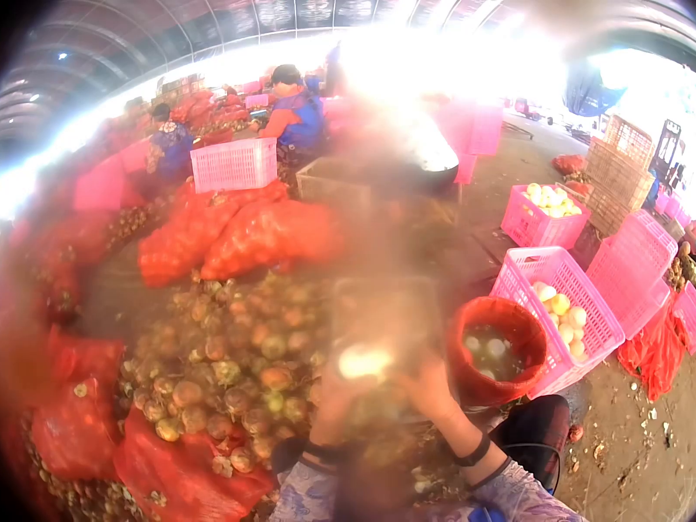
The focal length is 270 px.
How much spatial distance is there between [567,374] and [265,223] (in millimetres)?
1370

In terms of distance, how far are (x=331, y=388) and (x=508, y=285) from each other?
0.79m

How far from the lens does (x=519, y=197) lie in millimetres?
1218

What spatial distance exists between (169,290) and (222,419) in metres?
0.96

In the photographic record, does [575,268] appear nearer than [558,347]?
No

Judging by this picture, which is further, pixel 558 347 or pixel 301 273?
pixel 301 273

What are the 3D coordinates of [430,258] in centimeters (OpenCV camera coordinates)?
(47.4, -1.5, 149.7)

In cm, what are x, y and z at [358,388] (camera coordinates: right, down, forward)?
(1.4, 19.5, 38.0)

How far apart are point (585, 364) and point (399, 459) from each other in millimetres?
646

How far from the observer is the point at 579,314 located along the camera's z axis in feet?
2.38

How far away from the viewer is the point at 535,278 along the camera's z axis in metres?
0.96

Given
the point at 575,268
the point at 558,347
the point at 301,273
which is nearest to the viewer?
the point at 558,347

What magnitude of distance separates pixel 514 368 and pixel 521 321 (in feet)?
0.51

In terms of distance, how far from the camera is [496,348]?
2.460 ft

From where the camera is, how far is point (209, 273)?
48.66 inches

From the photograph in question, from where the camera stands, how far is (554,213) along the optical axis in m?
1.04

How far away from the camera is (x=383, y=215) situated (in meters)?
1.43

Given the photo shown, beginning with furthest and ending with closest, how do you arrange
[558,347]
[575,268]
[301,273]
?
[301,273] → [575,268] → [558,347]

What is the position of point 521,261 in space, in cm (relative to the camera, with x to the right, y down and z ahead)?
(67.0, 0.0, 88.3)

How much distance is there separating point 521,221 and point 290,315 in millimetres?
1252

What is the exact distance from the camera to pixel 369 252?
139.0cm

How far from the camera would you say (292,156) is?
6.128 feet
